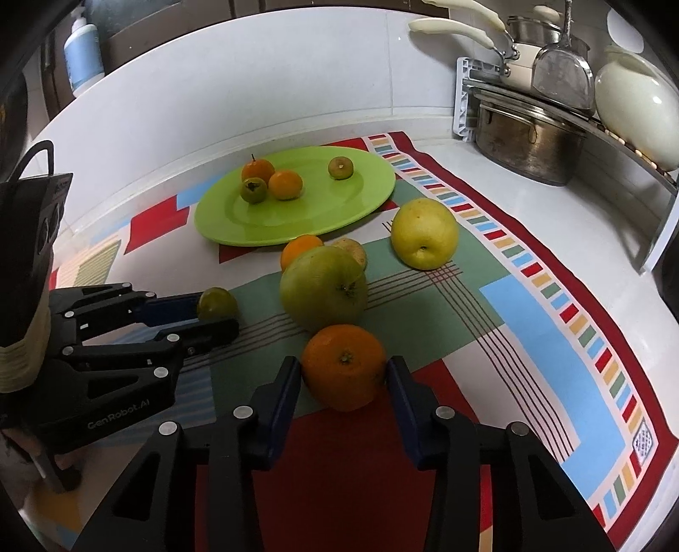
Input: What distance separates the spot at pixel (219, 430) from the green fruit @ (217, 301)?
Output: Roughly 0.107 metres
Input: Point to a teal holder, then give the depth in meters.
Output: Not visible
Input: Which is nearer in depth, the spot at pixel (307, 237) or the spot at pixel (308, 113)?
Output: The spot at pixel (307, 237)
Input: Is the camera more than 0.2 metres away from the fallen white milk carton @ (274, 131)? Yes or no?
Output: Not in view
Input: camera to the spot at pixel (255, 455) distance pls
Output: Roughly 0.063 metres
